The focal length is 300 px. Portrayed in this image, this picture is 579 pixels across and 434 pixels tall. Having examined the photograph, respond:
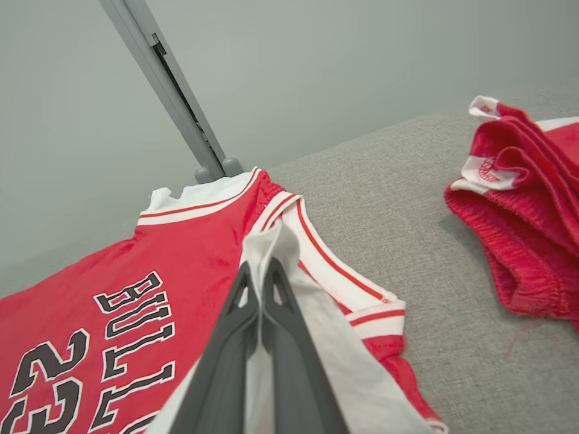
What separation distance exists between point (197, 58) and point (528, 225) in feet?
1.870

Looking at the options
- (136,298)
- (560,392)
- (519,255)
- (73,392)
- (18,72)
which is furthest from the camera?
(18,72)

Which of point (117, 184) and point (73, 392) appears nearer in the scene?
point (73, 392)

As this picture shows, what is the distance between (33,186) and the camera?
0.664 m

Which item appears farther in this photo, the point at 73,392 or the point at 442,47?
the point at 442,47

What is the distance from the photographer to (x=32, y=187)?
0.664 m

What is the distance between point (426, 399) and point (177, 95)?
632 millimetres

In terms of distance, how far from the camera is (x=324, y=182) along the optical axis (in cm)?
29.9

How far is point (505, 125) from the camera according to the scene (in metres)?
0.169

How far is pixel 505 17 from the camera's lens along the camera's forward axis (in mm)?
573

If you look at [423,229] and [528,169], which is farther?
[423,229]

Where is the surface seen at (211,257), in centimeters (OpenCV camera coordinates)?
(-6.8, 3.6, 25.5)

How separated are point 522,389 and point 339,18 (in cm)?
58.5

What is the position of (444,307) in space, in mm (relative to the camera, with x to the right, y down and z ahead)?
(87, 51, 173)

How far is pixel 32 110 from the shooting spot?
55.6cm

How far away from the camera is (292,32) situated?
1.798ft

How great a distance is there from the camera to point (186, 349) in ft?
0.631

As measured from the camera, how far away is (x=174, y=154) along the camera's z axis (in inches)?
26.11

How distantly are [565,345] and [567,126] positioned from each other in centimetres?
14.1

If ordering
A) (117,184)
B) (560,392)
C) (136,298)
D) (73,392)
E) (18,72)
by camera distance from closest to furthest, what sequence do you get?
(560,392)
(73,392)
(136,298)
(18,72)
(117,184)

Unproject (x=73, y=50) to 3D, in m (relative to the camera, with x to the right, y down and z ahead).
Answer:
(-0.386, -0.300, 0.509)

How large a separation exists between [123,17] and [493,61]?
0.680 m

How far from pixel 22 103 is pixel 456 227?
2.503 feet
